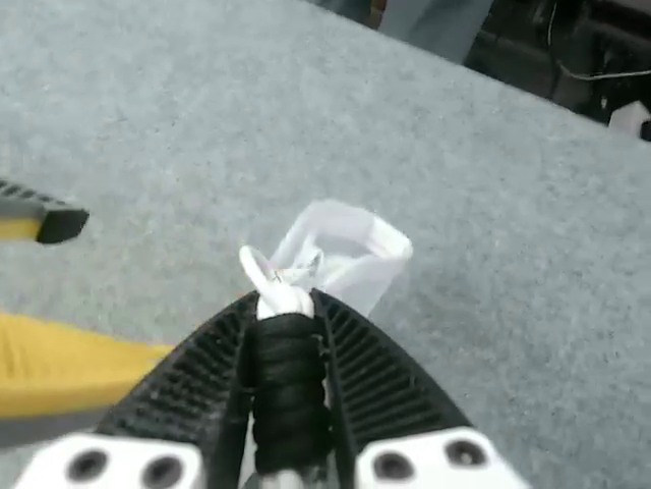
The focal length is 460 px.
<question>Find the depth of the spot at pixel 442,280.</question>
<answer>Roughly 36.1 centimetres</answer>
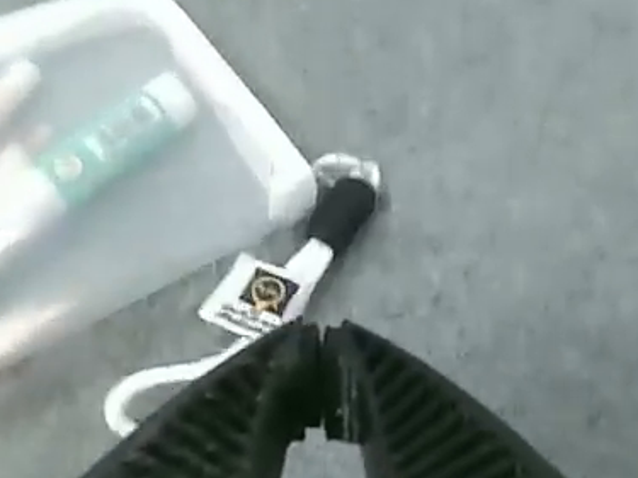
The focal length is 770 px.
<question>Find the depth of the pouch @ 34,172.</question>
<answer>Roughly 27.3 centimetres</answer>
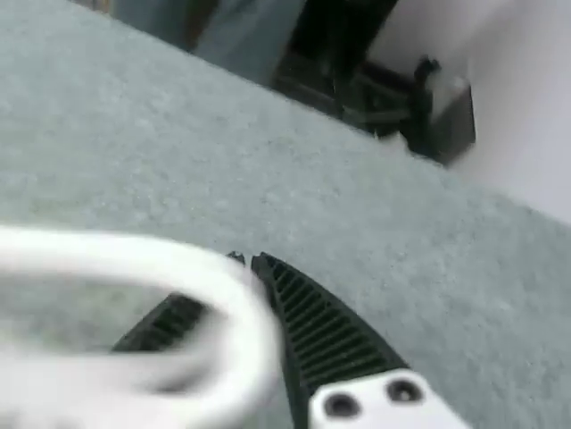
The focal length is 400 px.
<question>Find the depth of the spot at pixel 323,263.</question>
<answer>Roughly 34.9 centimetres</answer>
